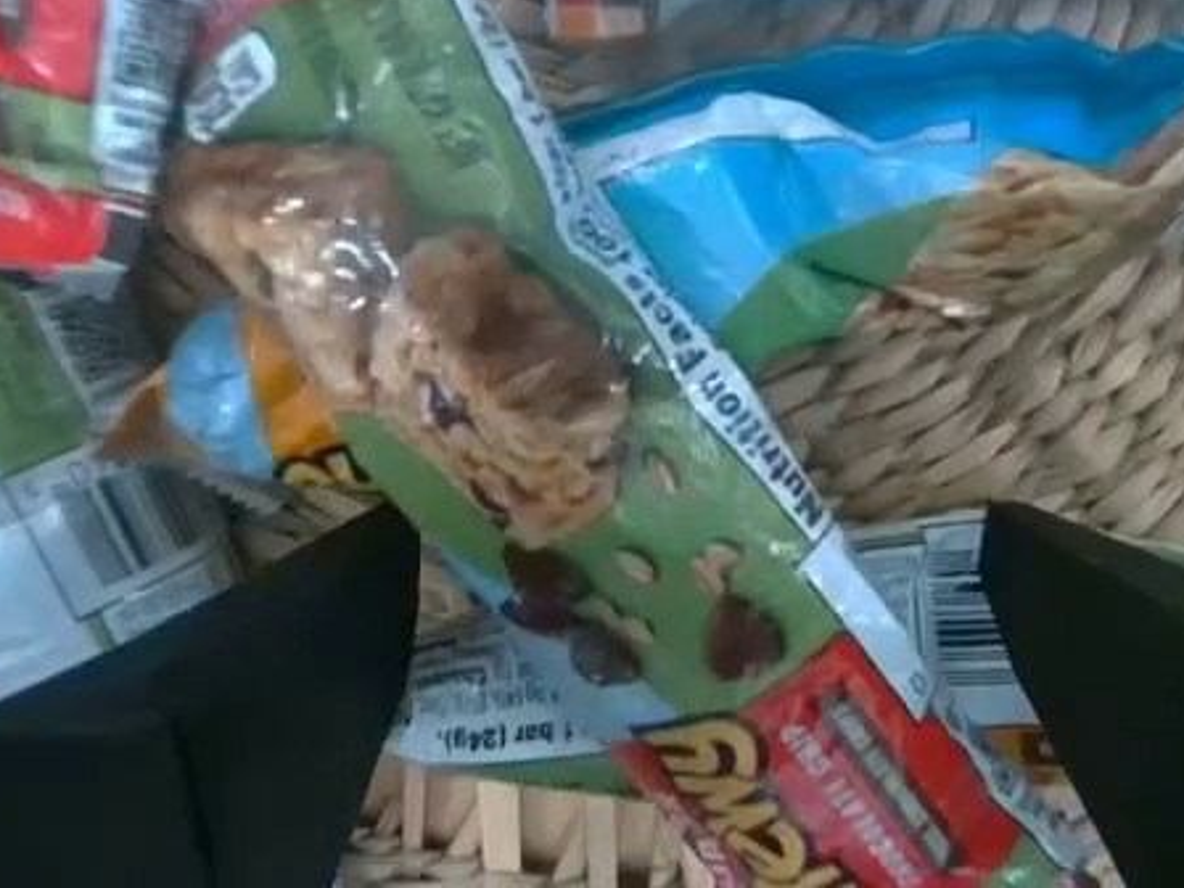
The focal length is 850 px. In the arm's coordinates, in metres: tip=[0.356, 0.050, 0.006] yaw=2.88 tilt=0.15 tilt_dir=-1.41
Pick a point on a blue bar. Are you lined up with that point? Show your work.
Blue bar: at (823, 202)
Where the gripper would land: (693, 552)
Offset right in the picture: about 0.011 m
Offset up in the picture: about 0.044 m
Picture right, in the arm's axes = (cos(yaw), sin(yaw)) = (cos(2.88), sin(2.88)) = (-0.966, 0.259)
Picture up, in the arm's axes = (-sin(yaw), cos(yaw)) = (-0.259, -0.966)
Move = offset right * picture right + offset up * picture up = 0.011 * (-0.966, 0.259) + 0.044 * (-0.259, -0.966) = (-0.022, -0.040) m
Target = tip + move = (0.356, 0.050) + (-0.022, -0.040) = (0.334, 0.010) m
Distance to move = sqrt((-0.022)^2 + (-0.040)^2) = 0.046 m
Lined up (within 0.02 m)? 0.046 >= 0.02, so no
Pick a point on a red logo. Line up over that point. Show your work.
Red logo: at (854, 773)
Where the gripper would land: (693, 552)
Offset right in the picture: about 0.016 m
Offset up in the picture: about -0.012 m
Picture right, in the arm's axes = (cos(yaw), sin(yaw)) = (cos(2.88), sin(2.88)) = (-0.966, 0.259)
Picture up, in the arm's axes = (-sin(yaw), cos(yaw)) = (-0.259, -0.966)
Move = offset right * picture right + offset up * picture up = 0.016 * (-0.966, 0.259) + (-0.012) * (-0.259, -0.966) = (-0.012, 0.016) m
Target = tip + move = (0.356, 0.050) + (-0.012, 0.016) = (0.344, 0.066) m
Distance to move = sqrt((-0.012)^2 + 0.016^2) = 0.02000 m
Lined up already (within 0.02 m)? 0.02000 >= 0.02, so no
